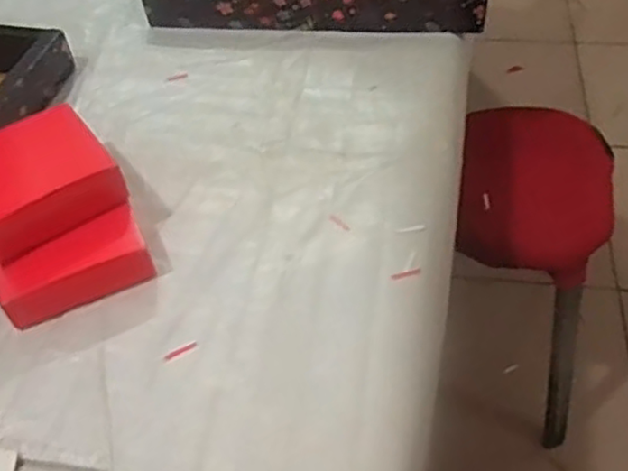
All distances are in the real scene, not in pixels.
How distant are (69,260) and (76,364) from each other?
0.091 meters

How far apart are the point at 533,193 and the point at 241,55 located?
0.428 m

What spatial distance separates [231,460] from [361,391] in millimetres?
111

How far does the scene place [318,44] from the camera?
0.826 metres

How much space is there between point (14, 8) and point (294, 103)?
1.385 ft

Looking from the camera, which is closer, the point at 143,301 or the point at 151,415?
the point at 151,415

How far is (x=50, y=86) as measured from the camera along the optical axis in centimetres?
77.6

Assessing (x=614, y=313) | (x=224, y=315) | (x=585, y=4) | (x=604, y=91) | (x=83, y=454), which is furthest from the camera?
(x=585, y=4)

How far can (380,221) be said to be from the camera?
0.650m

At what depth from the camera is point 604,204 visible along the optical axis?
3.046 ft

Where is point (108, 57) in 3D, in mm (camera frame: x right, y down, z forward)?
(-256, -223, 832)

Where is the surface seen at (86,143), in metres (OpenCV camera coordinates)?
(-0.212, -0.086, 0.628)

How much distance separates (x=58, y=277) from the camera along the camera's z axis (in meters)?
0.602

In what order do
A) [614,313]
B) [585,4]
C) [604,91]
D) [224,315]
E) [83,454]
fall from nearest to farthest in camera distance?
[83,454]
[224,315]
[614,313]
[604,91]
[585,4]

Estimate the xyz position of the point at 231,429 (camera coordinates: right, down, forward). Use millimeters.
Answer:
(-63, 146, 530)

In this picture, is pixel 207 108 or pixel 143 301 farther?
pixel 207 108

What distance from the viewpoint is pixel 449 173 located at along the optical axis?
706 mm

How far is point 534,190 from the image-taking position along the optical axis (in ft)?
3.005

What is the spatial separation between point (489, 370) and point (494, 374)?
0.033 ft

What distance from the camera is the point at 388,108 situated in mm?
749

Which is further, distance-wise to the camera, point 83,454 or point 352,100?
point 352,100

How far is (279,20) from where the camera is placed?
0.837 m

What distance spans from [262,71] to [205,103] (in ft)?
0.276
